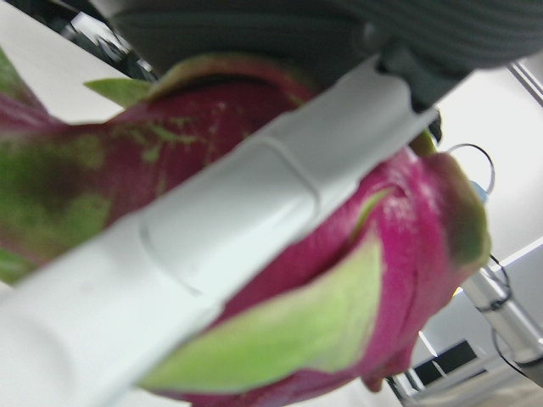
How far away does the spot at pixel (383,233) sit from the point where this was shot?
=> 81 mm
Let me know the depth of the spot at pixel (343,367).
=> 84 mm
What's the camera's distance to the spot at pixel (181,158)?
=> 77 mm
Give me the depth of the spot at pixel (75,129).
=> 83 mm
